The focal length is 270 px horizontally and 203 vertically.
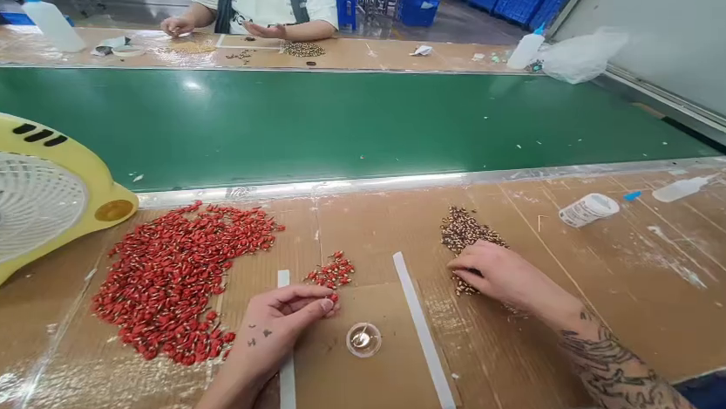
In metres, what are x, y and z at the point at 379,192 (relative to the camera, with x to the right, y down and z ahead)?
(0.031, -0.033, 0.520)

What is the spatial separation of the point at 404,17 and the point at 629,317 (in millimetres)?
4199

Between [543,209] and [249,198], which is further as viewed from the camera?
[543,209]

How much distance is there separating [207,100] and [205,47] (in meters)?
0.262

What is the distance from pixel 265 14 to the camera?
0.924 m

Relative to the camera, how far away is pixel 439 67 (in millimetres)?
902

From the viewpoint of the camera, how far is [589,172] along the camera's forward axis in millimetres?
626

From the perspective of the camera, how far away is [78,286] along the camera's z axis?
1.287 feet

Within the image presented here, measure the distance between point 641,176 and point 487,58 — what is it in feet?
2.584

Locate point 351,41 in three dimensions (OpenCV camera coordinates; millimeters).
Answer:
(-51, -900, 999)

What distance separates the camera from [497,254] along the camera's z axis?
36.7cm

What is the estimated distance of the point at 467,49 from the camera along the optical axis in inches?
40.49

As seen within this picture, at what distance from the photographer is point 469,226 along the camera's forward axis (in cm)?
49.1

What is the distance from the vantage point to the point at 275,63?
0.814 metres

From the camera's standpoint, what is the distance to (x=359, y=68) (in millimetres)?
854

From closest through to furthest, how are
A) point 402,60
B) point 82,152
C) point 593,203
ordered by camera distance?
point 82,152
point 593,203
point 402,60

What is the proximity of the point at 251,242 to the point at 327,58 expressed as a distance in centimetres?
87.8

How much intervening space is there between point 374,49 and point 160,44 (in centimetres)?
76.7

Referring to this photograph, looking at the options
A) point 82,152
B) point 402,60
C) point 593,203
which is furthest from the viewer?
point 402,60

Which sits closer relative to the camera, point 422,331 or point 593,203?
point 422,331

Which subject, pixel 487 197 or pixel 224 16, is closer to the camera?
pixel 487 197

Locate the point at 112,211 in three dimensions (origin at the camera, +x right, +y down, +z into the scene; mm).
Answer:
(-363, 10, 407)

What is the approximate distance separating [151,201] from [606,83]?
154.9cm
